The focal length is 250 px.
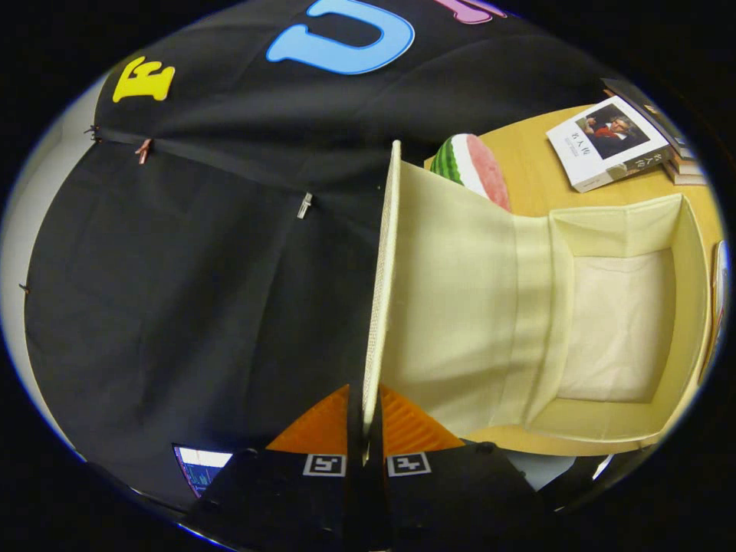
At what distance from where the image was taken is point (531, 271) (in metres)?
0.269

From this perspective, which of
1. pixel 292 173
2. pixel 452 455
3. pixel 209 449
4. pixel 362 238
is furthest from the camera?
pixel 362 238

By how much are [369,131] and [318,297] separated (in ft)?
2.121

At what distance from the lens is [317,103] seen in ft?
1.754

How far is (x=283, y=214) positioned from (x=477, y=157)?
0.652 metres

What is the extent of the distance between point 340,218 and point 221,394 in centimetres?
82.3

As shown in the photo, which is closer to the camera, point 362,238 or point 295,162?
point 295,162

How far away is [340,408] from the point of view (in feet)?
0.364

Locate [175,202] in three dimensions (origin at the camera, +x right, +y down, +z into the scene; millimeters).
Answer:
(-612, -279, 593)

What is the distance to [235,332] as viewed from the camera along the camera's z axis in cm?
67.5

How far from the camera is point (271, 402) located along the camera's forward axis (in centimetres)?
68.7

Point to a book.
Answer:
(605, 142)

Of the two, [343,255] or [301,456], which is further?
[343,255]

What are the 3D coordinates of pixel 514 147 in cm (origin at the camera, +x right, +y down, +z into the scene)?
(36.0, -36.9, 46.4)

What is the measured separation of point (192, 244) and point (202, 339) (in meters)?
0.326

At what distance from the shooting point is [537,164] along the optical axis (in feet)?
1.342

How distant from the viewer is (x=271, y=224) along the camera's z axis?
0.792m

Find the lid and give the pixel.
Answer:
(380, 307)

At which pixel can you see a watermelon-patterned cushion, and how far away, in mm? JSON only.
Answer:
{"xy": [479, 163], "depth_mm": 410}

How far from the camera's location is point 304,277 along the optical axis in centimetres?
84.0

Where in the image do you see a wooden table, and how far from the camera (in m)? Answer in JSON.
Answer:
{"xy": [537, 176], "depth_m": 0.410}

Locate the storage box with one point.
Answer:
[688,307]
